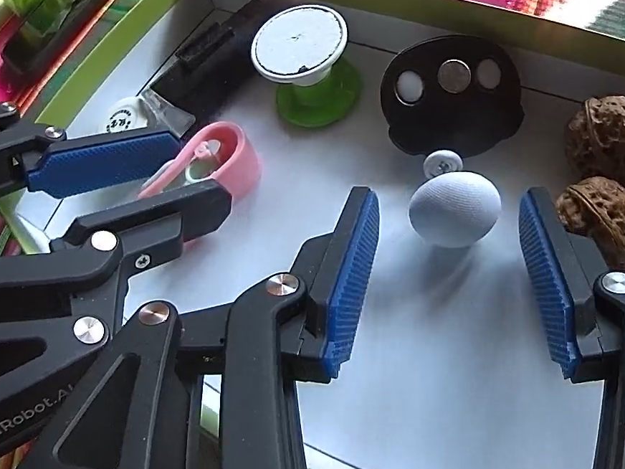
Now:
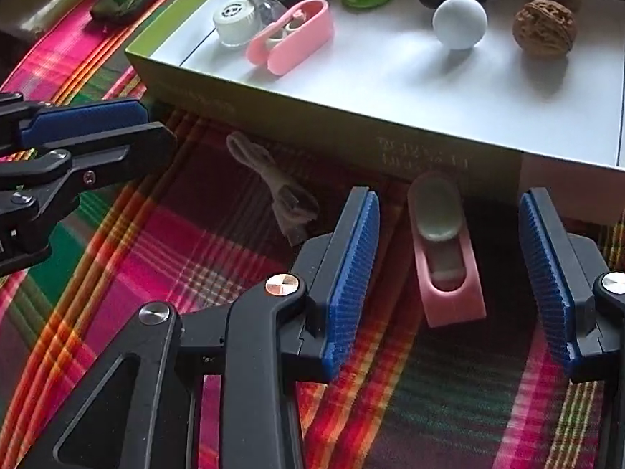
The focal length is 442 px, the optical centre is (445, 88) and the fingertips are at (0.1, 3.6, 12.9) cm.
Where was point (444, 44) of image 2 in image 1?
[424, 239]
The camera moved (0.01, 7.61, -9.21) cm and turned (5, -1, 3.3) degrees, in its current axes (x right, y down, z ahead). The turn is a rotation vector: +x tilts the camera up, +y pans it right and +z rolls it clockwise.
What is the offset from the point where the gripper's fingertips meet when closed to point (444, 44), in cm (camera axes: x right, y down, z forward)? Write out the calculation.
Same point in image 1: (424, 239)
Lens distortion: small
Without the rotation = (424, 239) rotated by (-5, 1, -3.3) degrees = (441, 284)
Shift in y = 284 - 44 = 240 px
Pixels from centre = 284 - 88 = 196 px
Depth = (focal length × move down - pixels from centre × move ahead) / shift = (442 × 7.61 - 196 × (-9.21)) / 240 = (3363.62 - (-1805.16)) / 240 = 5168.78 / 240 = 21.5 cm
Right of the camera = (x - centre x) × depth / focal length = (444 - 445) × 21.5 / 442 = 0.0 cm
Down from the camera = (y - centre y) × depth / focal length = (44 - 88) × 21.5 / 442 = -2.1 cm
From the fingertips = (right, down, depth) - fingertips = (0.0, -2.1, 21.5) - (0.1, 3.6, 12.9) = (-0.1, -5.7, 8.6) cm
Would closing now pinch that exact spot? no
